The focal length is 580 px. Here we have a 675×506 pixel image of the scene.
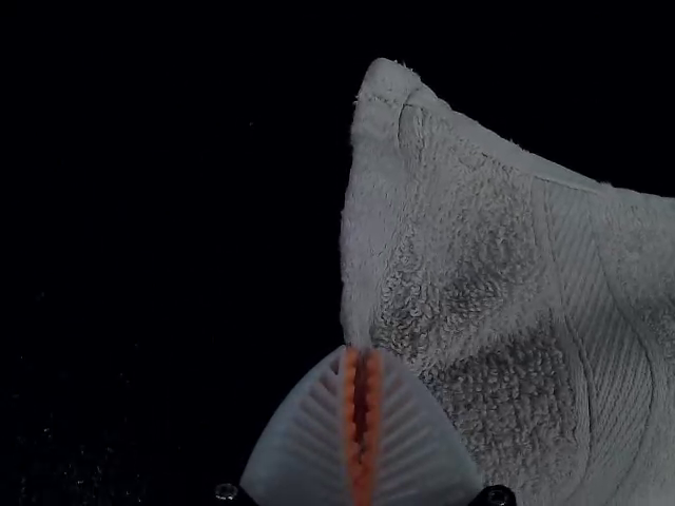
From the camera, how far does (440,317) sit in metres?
0.153

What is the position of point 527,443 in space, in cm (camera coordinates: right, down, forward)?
(4.4, 4.9, 14.7)

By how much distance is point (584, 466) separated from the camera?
0.147 metres

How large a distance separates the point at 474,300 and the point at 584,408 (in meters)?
0.046

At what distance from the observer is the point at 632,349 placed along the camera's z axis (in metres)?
0.159

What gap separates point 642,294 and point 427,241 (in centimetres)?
7.3

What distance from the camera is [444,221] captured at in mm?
162

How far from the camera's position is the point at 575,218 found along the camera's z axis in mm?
170

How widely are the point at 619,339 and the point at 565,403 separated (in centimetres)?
2.7

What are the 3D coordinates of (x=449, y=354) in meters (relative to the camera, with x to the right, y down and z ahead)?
(0.022, 0.024, 0.150)

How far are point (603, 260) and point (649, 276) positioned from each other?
1.9 centimetres

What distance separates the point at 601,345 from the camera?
0.158 metres

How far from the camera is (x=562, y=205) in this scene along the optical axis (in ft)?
0.560

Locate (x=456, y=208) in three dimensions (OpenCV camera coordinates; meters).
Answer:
(0.025, -0.016, 0.164)

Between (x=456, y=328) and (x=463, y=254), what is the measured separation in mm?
21

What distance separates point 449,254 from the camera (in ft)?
0.522

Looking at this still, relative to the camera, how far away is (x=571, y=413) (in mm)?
151

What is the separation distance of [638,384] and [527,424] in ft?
0.130
